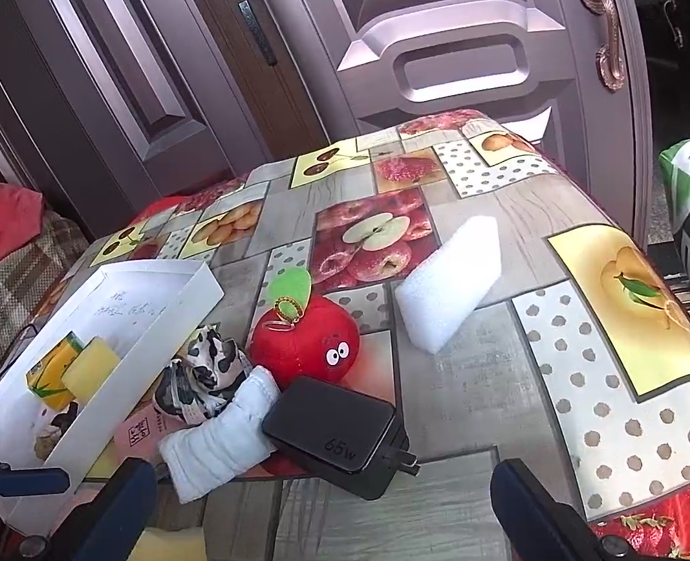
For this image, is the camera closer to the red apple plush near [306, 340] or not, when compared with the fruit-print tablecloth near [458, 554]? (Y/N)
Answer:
N
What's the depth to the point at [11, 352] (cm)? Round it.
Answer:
Around 50 centimetres.
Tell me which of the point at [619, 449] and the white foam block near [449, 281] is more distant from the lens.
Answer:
It's the white foam block near [449, 281].
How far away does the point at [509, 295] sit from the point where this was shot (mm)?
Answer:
263 millimetres from the camera.
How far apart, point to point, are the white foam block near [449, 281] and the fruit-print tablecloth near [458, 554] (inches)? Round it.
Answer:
6 inches or so.
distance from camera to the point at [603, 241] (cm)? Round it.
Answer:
About 26 centimetres from the camera.
